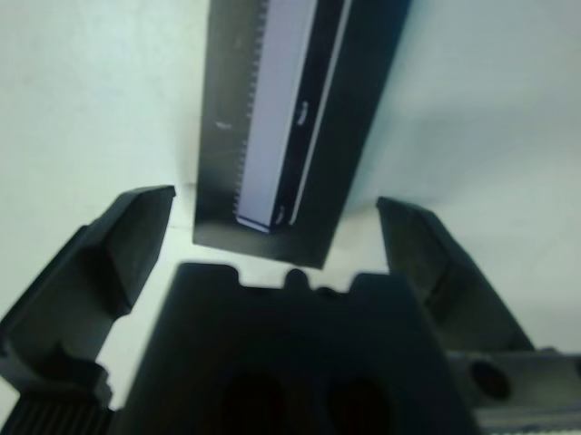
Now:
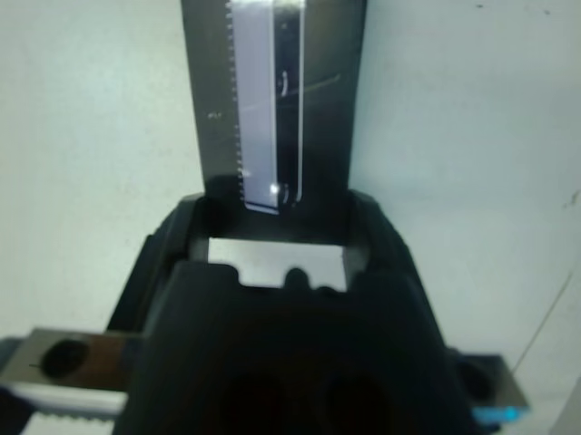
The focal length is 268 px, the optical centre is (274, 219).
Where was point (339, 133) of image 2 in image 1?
moved
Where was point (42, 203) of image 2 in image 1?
out of view
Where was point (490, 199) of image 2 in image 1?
out of view
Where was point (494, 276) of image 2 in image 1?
out of view
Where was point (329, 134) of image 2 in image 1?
moved
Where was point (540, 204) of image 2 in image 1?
out of view
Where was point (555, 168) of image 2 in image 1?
out of view
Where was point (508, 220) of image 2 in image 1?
out of view
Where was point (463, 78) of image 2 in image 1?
out of view
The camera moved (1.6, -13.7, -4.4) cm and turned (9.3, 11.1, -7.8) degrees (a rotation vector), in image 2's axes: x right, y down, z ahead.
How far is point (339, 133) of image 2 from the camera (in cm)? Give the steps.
Same point in image 1: it moved, so can't triangulate
Estimated depth ≈ 9.5 cm
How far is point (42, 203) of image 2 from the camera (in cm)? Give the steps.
Same point in image 1: out of view, so can't triangulate
Estimated depth ≈ 15.9 cm
